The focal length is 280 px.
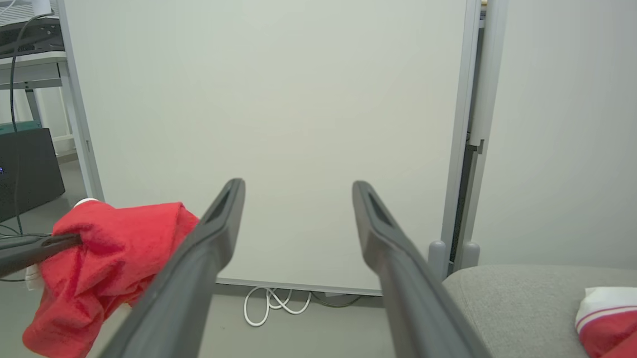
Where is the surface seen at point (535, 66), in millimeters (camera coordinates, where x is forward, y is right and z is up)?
(572, 446, 232)

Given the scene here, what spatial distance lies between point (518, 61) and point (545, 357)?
1.792ft

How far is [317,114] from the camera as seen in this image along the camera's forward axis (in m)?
0.648

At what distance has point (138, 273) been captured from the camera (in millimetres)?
205

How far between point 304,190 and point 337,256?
208mm

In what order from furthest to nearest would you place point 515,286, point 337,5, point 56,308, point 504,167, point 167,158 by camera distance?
point 167,158
point 504,167
point 337,5
point 515,286
point 56,308

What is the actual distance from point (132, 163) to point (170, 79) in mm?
273

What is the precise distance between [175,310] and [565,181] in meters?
0.832

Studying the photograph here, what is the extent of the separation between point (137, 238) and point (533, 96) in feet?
2.448

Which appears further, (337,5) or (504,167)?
(504,167)

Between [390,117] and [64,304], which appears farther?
[390,117]

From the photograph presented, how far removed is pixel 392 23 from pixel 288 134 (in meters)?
0.331

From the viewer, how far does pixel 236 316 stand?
78.4 cm

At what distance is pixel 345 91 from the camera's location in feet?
2.054

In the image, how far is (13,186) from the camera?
139.6 cm

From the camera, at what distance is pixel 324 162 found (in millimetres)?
682

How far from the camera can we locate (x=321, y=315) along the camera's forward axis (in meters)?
0.797

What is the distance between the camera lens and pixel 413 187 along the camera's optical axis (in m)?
0.681

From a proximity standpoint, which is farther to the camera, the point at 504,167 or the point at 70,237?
the point at 504,167

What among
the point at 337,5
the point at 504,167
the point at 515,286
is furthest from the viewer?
the point at 504,167

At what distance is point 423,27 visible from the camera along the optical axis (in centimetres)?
57.1

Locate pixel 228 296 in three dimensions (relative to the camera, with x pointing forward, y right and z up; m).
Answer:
(0.858, -0.288, -0.377)

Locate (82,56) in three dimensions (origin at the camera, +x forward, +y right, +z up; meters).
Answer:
(0.657, -0.622, 0.323)
